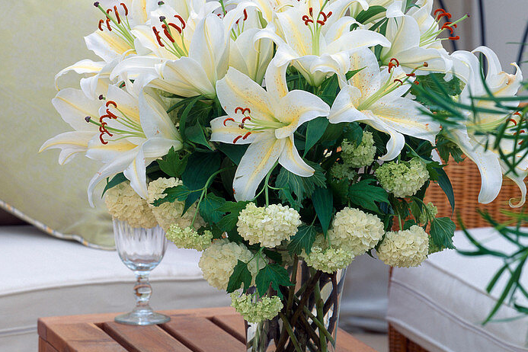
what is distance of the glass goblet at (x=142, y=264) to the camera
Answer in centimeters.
It's about 224.8 centimeters away.
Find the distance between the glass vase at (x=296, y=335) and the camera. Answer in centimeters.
Approximately 187.3 centimeters.
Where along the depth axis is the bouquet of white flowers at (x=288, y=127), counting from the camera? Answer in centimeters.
171.9 centimeters or so.
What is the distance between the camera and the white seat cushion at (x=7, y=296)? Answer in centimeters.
Its depth is about 257.3 centimeters.
